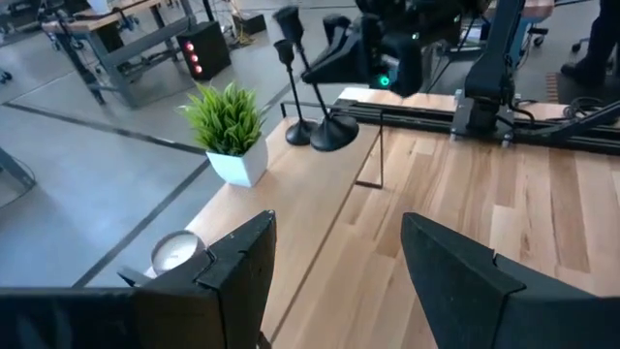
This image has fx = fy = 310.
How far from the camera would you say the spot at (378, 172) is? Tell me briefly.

27.7 inches.

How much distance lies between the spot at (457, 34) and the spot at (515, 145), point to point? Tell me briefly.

About 16.6 inches.

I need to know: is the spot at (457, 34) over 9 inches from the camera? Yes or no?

Yes.

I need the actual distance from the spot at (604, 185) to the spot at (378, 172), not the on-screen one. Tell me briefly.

roughly 16.3 inches

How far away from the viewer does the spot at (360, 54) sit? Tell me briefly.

Close to 13.9 inches.

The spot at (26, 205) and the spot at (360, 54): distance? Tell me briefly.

My estimate is 114.7 inches.

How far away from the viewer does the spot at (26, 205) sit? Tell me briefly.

Depth: 89.8 inches.

